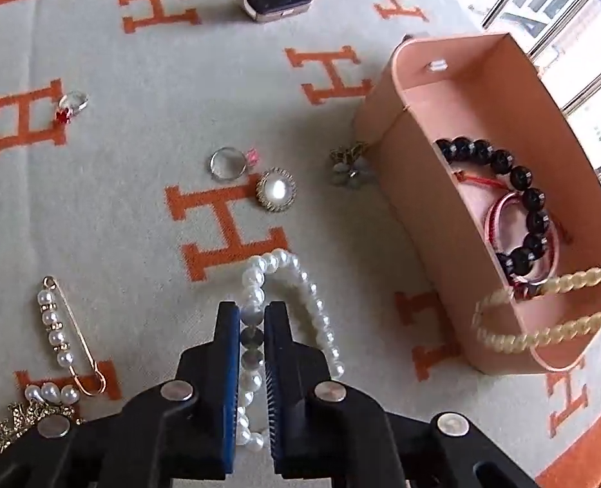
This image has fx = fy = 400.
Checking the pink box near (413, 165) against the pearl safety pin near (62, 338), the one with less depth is the pearl safety pin.
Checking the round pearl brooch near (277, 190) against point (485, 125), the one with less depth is the round pearl brooch near (277, 190).
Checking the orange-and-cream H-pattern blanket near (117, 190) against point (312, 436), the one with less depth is point (312, 436).
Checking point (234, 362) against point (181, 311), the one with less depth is point (234, 362).
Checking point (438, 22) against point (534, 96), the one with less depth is point (534, 96).
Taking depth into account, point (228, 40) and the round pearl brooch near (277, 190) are 101 millimetres apart.
